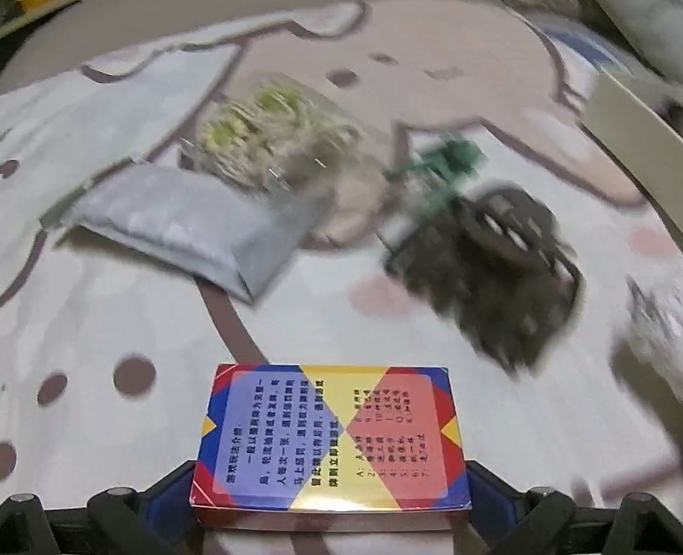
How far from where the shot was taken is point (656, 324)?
160 millimetres

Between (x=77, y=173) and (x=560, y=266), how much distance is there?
306 millimetres

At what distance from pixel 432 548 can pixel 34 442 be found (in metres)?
0.175

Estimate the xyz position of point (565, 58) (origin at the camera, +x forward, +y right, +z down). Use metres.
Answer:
(0.365, 0.216, -0.226)

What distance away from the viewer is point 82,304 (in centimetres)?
20.4

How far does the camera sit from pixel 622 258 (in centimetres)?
22.5

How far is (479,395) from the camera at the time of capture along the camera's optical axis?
175mm

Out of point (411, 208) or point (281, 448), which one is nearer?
point (281, 448)

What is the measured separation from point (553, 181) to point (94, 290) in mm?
275

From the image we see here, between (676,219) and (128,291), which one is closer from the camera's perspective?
(128,291)

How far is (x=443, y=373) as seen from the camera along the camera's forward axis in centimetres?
14.3

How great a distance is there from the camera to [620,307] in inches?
8.10

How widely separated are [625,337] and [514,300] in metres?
0.078

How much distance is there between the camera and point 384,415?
13.2cm

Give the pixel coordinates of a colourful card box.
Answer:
(329,441)

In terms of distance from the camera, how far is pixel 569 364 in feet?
0.609

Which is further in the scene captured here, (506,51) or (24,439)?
(506,51)

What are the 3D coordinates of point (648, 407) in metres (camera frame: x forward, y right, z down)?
(0.169, 0.146, 0.054)
